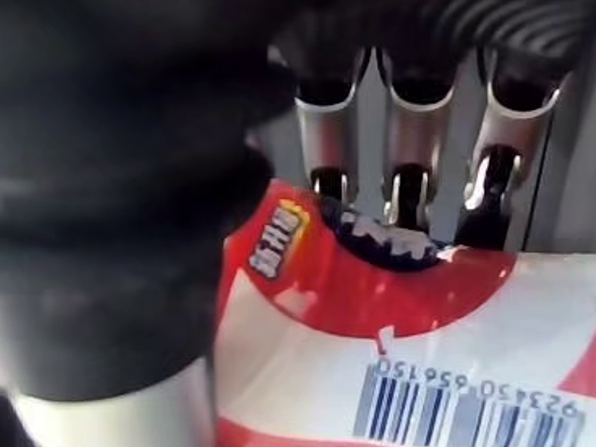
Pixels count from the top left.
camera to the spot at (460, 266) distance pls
roughly 10.0 cm
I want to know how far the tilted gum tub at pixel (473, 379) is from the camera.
roughly 8.9 cm
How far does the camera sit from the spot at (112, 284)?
roughly 5.8 cm
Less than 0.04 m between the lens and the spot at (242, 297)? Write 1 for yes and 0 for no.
0
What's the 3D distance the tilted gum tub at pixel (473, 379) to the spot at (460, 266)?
roughly 2.4 cm
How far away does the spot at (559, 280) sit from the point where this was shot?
roughly 9.5 cm
